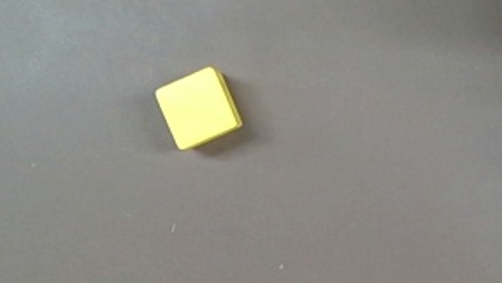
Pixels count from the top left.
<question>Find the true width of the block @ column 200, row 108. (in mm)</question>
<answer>55 mm</answer>
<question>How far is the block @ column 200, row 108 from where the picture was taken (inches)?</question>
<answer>20.3 in</answer>
